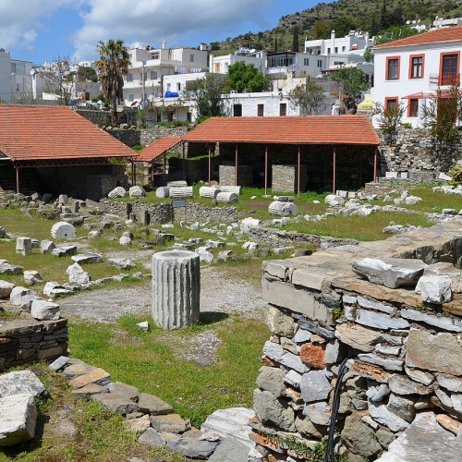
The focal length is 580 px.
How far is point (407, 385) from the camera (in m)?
4.648
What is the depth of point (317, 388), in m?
5.305
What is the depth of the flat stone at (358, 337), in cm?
498.4
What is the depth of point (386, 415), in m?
4.789
